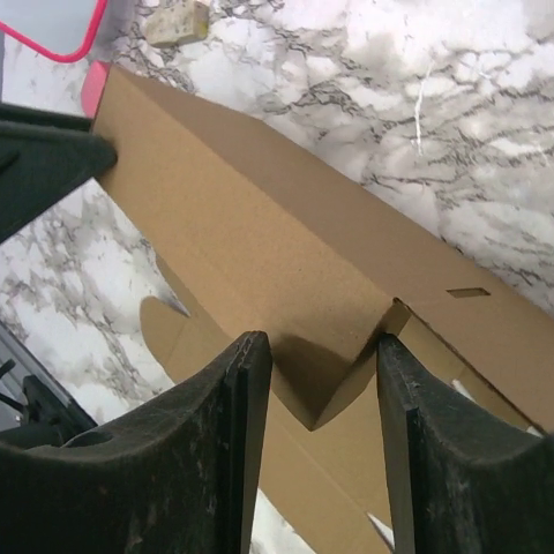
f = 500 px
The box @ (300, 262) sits 15.1 cm from the camera.
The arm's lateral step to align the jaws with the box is 0.6 cm to the left.
